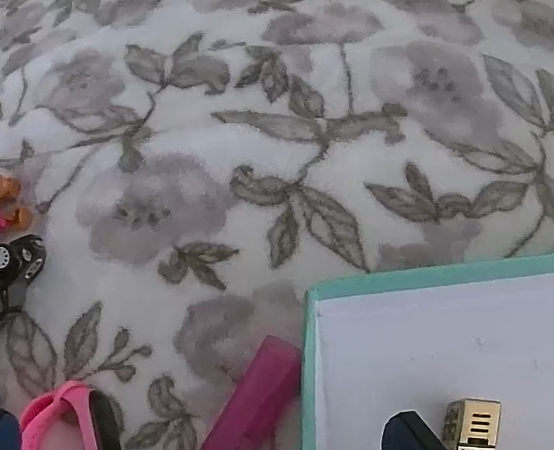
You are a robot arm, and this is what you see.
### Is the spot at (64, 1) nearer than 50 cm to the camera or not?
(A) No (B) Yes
(B)

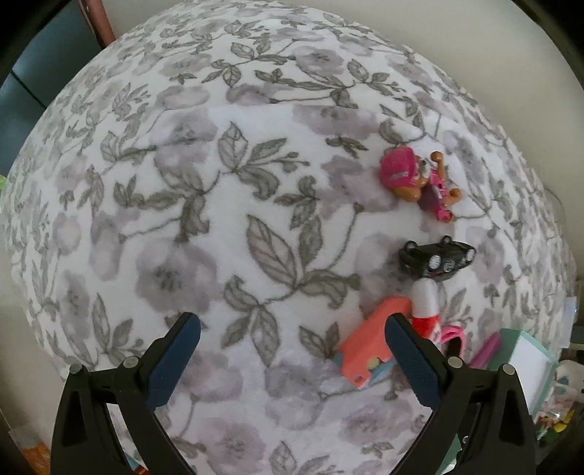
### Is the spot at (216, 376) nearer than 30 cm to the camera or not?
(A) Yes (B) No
(A)

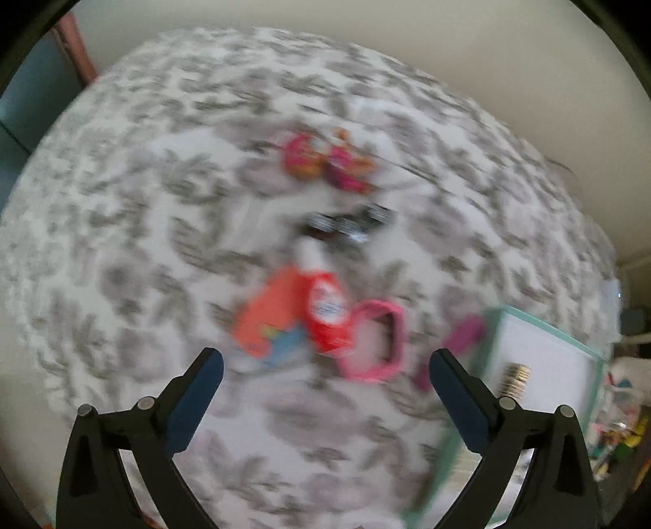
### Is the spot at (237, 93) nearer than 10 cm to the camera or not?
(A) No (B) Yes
(A)

